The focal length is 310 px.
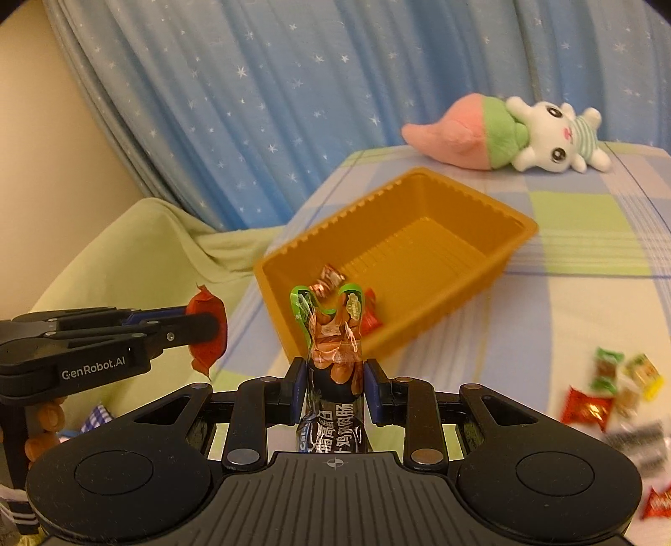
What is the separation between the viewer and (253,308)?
0.44 meters

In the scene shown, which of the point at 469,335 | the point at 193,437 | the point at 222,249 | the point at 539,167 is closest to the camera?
the point at 193,437

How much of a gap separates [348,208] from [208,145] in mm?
843

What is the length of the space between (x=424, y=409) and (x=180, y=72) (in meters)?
1.16

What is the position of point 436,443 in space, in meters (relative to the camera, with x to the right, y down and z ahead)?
(0.023, 0.034, 0.062)

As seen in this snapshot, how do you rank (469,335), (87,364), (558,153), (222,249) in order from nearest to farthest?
(87,364) < (469,335) < (558,153) < (222,249)

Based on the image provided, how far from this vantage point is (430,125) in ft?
1.65

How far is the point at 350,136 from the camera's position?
0.77m

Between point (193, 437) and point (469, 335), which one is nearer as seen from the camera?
point (193, 437)

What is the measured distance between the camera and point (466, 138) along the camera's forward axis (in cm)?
40.9

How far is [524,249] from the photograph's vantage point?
0.33 metres

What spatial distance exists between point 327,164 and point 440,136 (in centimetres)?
47.9

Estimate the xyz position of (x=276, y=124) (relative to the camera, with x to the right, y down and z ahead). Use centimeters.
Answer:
(-17.0, -47.9, 80.5)

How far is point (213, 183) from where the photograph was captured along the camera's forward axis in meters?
1.13

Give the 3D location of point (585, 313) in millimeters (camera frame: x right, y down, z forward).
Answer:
(250, 23, 239)

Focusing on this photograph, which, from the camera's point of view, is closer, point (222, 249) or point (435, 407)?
point (435, 407)

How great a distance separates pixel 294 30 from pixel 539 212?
68.6 cm

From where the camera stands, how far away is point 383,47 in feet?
1.79

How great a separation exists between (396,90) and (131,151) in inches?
42.39

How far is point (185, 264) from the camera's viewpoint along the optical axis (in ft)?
3.91

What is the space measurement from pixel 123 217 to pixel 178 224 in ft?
0.81

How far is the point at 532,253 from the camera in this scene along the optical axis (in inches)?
12.50

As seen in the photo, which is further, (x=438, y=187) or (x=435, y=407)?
(x=438, y=187)
